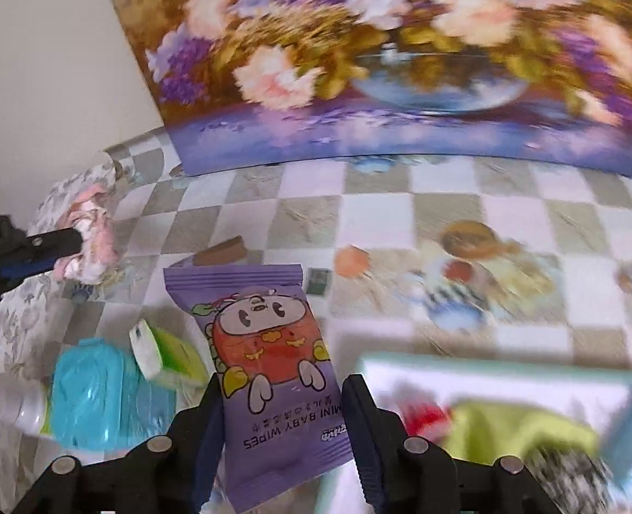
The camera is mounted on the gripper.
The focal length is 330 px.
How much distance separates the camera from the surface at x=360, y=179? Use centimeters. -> 32.3cm
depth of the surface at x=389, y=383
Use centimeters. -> 21.3cm
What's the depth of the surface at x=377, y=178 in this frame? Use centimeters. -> 31.9cm
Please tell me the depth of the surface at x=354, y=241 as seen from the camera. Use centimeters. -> 28.6cm
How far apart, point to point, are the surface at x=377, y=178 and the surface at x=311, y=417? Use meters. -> 0.256m
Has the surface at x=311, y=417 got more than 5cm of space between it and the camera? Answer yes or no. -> Yes
